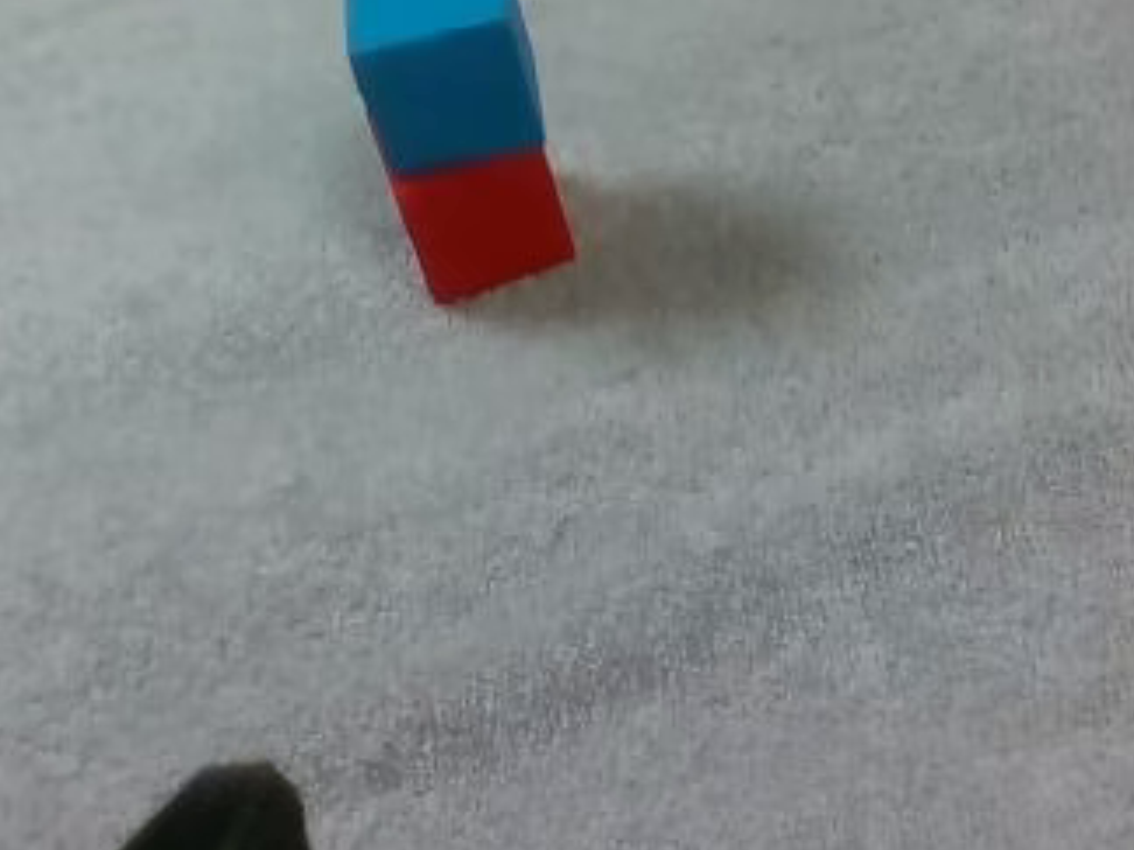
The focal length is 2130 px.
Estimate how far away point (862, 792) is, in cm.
42.2
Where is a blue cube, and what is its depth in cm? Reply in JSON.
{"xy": [435, 29], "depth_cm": 49.6}
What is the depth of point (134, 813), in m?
0.448
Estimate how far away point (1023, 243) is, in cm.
52.5
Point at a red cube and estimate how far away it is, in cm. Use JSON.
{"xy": [484, 222], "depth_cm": 53.0}
